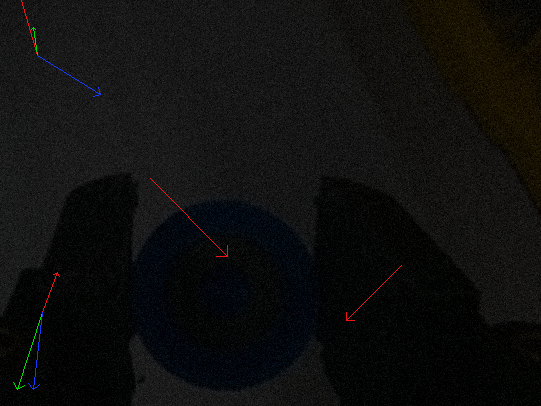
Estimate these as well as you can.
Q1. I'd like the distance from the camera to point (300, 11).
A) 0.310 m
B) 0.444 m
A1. A)

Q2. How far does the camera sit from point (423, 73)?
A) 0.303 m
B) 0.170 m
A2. A)

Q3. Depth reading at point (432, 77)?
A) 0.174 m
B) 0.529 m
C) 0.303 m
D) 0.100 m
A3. C)

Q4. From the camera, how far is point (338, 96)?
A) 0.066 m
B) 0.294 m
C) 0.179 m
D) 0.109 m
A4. B)

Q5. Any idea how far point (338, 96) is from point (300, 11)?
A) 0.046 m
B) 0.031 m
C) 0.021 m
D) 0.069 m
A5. A)

